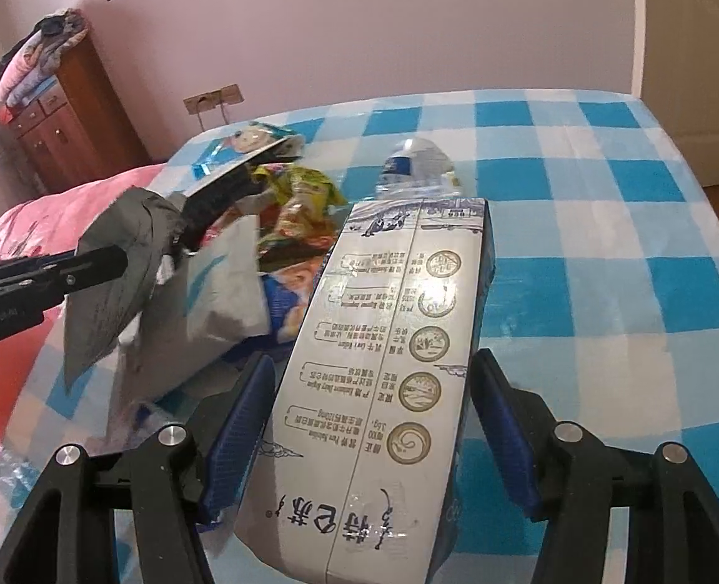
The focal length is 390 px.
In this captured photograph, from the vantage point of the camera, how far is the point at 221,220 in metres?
0.288

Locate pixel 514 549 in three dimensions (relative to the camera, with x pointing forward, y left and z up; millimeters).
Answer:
(130, -65, -113)

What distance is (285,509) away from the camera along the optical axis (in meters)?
0.092

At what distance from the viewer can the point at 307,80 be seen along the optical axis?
4.531 feet

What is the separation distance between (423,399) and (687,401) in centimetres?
15.6

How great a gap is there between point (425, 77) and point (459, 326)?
1404 millimetres

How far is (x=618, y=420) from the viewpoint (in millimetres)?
149

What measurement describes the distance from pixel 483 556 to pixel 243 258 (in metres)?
0.198

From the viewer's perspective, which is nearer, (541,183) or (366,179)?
(541,183)

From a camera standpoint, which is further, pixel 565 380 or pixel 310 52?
pixel 310 52

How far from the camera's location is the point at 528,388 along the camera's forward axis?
175 millimetres

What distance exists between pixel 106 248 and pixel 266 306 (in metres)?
0.099

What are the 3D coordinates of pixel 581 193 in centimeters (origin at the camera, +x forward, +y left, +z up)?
(24.3, -16.4, 7.0)

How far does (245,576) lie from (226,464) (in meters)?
0.125

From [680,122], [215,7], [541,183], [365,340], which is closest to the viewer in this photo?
[365,340]

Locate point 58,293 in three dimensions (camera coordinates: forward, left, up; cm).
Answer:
(15.0, 15.2, -0.4)

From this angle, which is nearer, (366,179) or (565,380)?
(565,380)

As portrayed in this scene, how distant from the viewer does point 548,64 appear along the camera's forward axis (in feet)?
3.452

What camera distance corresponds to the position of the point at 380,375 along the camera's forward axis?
0.110m

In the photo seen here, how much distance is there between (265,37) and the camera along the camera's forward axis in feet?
4.108

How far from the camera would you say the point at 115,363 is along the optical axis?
260mm

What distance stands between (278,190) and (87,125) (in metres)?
1.979

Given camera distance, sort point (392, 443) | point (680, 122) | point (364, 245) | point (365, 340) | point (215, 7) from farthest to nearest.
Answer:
1. point (215, 7)
2. point (680, 122)
3. point (364, 245)
4. point (365, 340)
5. point (392, 443)
